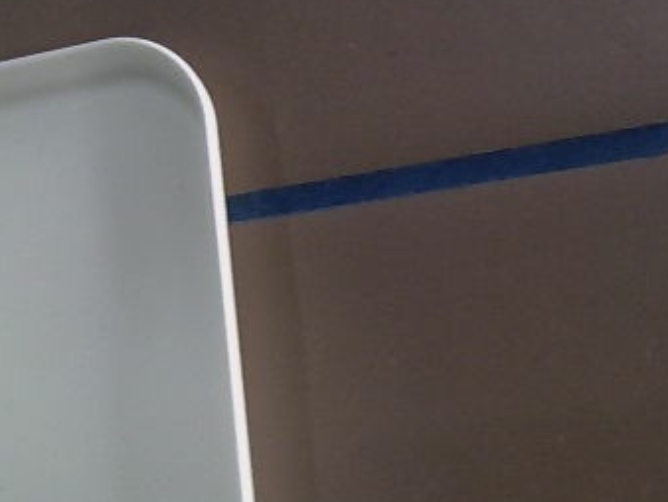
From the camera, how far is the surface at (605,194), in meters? ~0.280 meters
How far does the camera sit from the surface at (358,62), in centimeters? ~30.6 centimeters
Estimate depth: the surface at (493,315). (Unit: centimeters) ~28.8 centimeters
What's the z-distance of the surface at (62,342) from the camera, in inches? ~12.9 inches
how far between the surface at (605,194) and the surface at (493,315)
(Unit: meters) ~0.052 meters
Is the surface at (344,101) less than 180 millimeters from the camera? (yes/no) no
